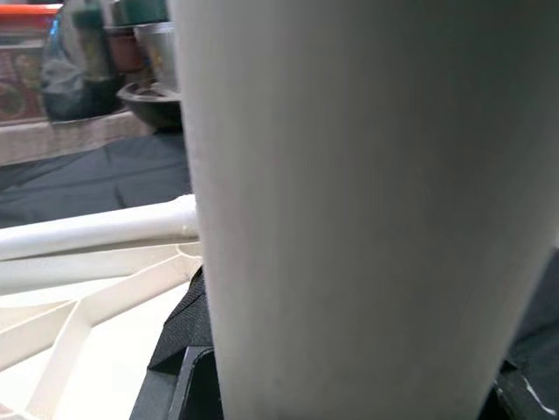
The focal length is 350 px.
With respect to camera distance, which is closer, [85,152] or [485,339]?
[485,339]

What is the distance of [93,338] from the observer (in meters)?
0.252

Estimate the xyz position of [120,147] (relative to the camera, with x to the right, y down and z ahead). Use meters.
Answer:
(-0.262, -0.095, 0.572)

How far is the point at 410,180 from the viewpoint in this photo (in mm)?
40

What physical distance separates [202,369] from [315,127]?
0.159 ft

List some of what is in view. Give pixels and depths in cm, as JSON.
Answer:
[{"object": "leg", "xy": [367, 201], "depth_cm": 4.2}]

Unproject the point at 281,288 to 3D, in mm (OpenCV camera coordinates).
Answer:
(0, 12, 50)

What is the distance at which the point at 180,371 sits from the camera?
0.062m

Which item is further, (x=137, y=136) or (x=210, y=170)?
(x=137, y=136)

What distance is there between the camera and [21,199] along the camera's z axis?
0.445 metres

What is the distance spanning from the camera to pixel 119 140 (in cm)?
59.5

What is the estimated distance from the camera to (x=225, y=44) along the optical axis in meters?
0.039

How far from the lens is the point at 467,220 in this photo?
0.042 meters

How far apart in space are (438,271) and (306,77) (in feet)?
0.095

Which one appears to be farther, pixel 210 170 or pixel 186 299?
pixel 186 299

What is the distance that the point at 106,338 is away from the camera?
0.827 ft

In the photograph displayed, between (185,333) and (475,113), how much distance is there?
59mm

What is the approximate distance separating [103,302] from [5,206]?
0.875ft
